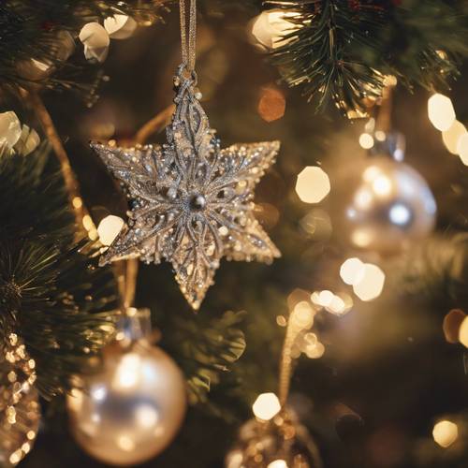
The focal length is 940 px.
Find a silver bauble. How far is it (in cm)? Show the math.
Position in the image: (385, 205)
Endpoints: (343, 177), (428, 234)
Size in pixels = √((428 - 343)² + (234 - 177)²) = 102 px
True size ≈ 6.0 cm
Distance = focal length · true size / size in pixels = 940 · 6.0 / 102 = 55.3 cm
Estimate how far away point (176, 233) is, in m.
0.457
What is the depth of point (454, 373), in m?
0.644
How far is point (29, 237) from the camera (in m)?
0.440
